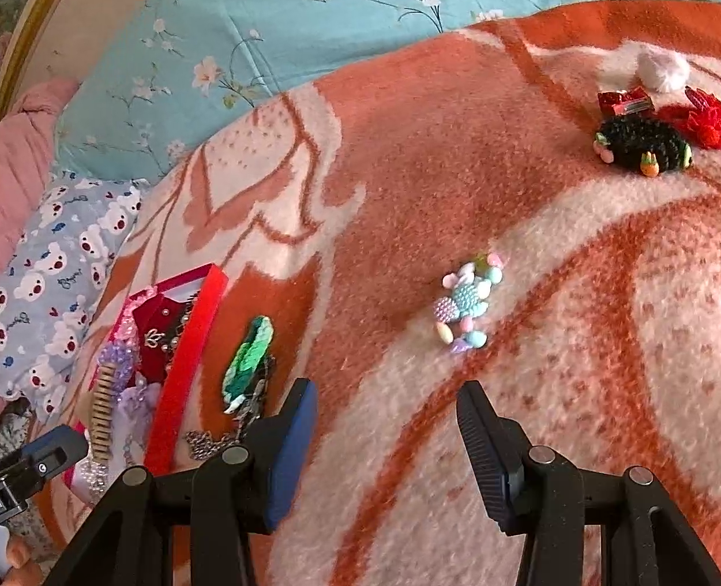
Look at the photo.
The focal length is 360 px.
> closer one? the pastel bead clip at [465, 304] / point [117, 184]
The pastel bead clip at [465, 304].
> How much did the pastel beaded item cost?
Can't tell from the photo.
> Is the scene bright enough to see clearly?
Yes, it's well lit.
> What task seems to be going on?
A gripper seems to be sorting or picking up small accessories on a blanket.
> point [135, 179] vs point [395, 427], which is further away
Point [135, 179].
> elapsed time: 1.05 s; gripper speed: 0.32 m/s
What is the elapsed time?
The elapsed time is 1.05 s.
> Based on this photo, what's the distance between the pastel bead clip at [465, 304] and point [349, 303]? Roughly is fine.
10 cm.
